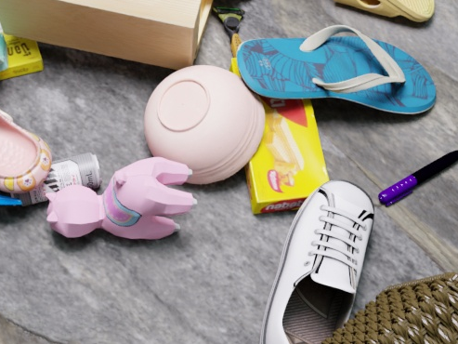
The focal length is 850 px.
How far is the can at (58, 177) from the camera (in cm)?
101.2
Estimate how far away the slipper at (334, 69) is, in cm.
106.8
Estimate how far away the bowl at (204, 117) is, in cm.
101.9
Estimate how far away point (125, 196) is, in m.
0.93
